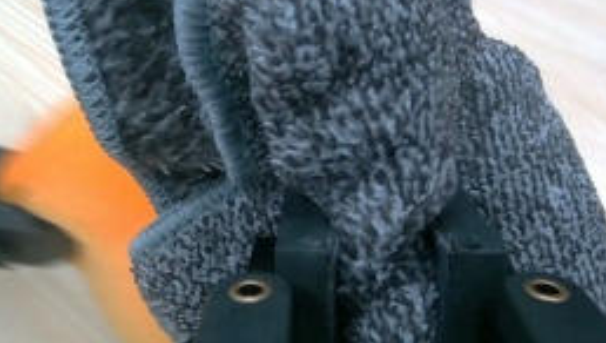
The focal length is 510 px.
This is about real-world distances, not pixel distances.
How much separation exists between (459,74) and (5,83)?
1.064ft

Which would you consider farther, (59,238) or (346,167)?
(59,238)

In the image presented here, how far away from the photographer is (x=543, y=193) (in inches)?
3.57

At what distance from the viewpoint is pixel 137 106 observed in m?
0.083

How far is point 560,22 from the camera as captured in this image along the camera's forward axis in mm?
316

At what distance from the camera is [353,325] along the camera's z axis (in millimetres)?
79

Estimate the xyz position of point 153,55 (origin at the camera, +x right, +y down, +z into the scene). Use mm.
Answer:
(-23, -18, 80)

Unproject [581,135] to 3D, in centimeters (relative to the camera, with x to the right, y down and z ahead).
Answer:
(14.9, -1.9, 26.6)

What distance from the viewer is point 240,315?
0.212ft

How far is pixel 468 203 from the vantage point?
0.282 ft

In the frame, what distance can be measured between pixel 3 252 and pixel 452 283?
134 mm

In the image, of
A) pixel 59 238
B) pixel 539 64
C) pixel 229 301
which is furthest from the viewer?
pixel 539 64

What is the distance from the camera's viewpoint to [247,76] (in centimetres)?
7.6

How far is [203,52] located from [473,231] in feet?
0.160

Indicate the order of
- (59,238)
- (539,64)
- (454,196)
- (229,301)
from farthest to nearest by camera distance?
(539,64)
(59,238)
(454,196)
(229,301)

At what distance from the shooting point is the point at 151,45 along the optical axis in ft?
0.261

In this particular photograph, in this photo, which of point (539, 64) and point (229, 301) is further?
point (539, 64)

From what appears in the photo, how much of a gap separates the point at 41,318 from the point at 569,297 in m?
0.238

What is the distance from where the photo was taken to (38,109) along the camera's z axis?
314 millimetres

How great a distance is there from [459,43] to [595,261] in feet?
0.152

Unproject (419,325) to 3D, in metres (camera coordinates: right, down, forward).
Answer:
(0.018, 0.023, 0.077)

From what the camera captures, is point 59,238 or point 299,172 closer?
point 299,172

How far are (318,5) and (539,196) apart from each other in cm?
5.4
